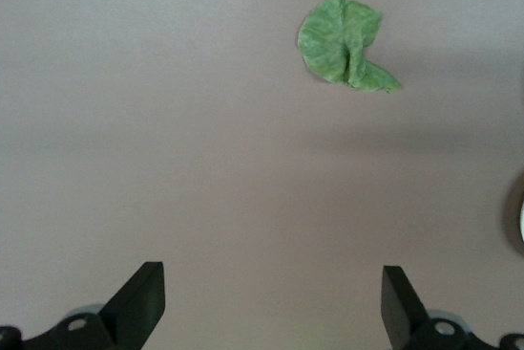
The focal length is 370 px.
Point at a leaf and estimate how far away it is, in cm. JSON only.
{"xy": [342, 27], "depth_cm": 46.6}
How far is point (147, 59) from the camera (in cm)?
47.9
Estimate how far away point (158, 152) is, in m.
0.516
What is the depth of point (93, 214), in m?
0.543
